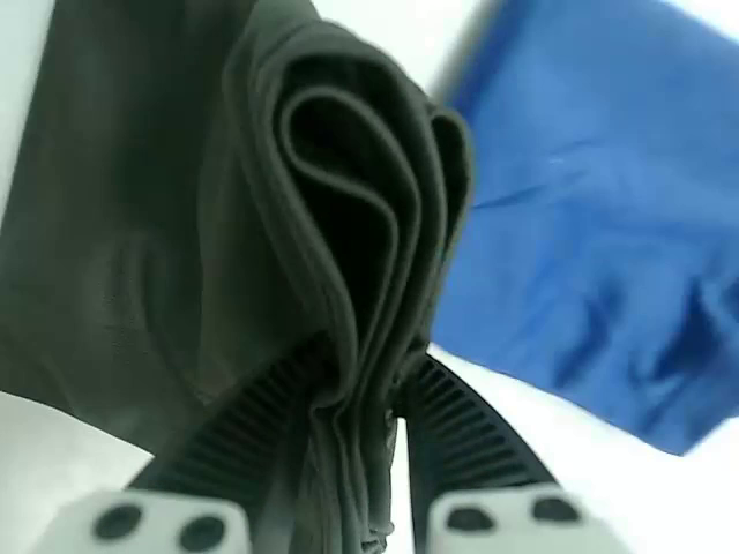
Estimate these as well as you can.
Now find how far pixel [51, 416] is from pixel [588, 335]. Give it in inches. 8.5in
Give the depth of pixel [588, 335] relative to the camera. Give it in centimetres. 20.3cm
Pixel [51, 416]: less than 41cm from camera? Yep
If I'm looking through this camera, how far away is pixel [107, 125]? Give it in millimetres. 175mm
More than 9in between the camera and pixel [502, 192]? Nope
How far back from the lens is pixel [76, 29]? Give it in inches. 6.6in
